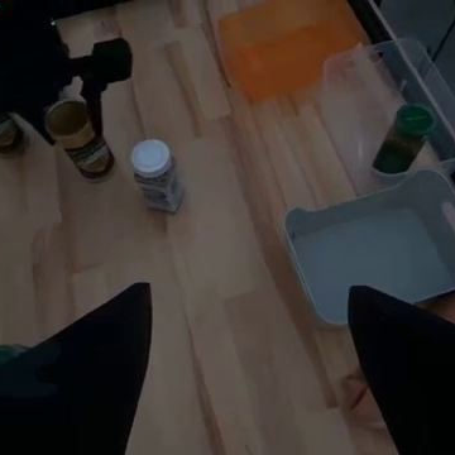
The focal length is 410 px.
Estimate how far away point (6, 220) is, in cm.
57.4
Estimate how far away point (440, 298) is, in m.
0.47
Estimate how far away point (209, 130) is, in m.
0.61
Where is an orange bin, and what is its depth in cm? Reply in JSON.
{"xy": [283, 36], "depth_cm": 67.5}
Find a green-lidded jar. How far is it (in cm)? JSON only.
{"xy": [415, 121], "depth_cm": 46.0}
